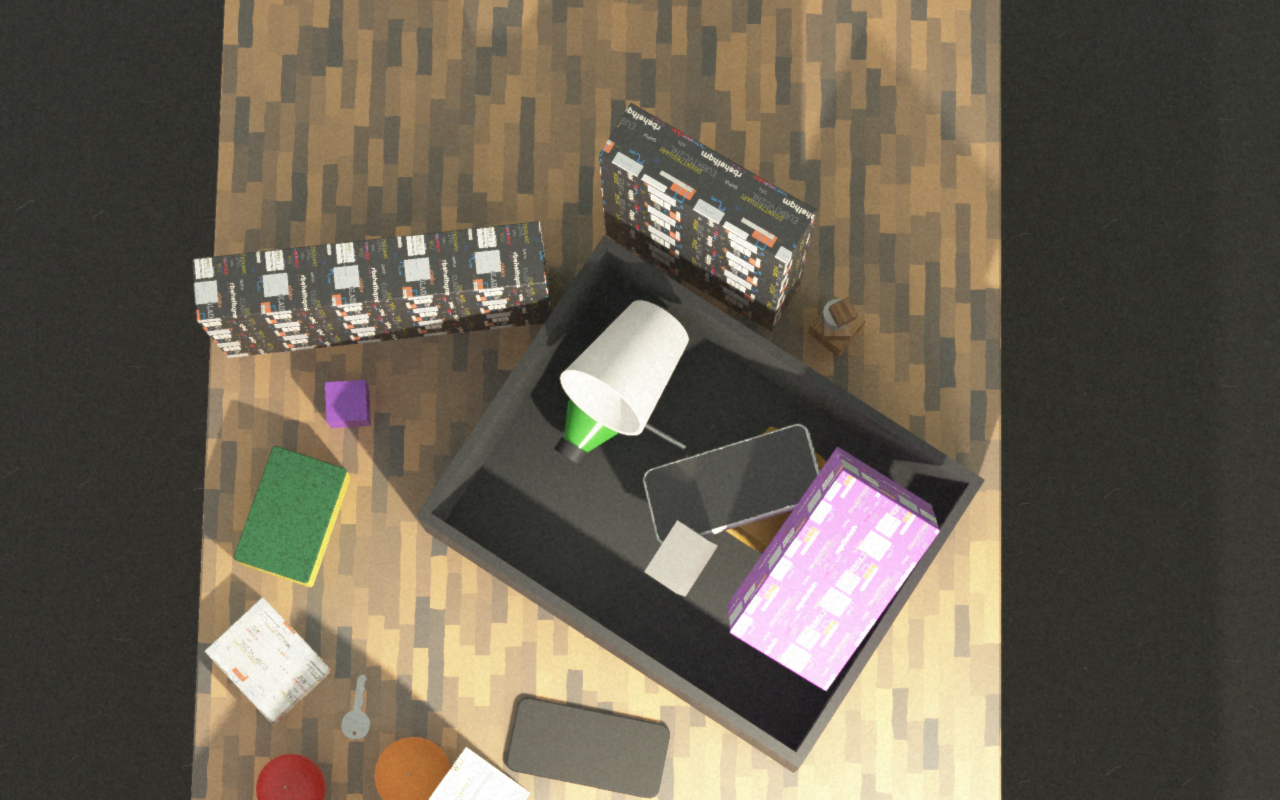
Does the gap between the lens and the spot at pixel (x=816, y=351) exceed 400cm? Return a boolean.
false

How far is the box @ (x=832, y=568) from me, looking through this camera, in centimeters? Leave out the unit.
257

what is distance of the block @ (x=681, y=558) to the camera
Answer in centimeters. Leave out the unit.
263

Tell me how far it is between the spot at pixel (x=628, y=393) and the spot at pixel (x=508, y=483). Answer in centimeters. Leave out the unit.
21

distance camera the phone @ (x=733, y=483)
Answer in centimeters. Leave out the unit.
267

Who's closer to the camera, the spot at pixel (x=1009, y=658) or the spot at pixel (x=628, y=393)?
spot at pixel (x=628, y=393)

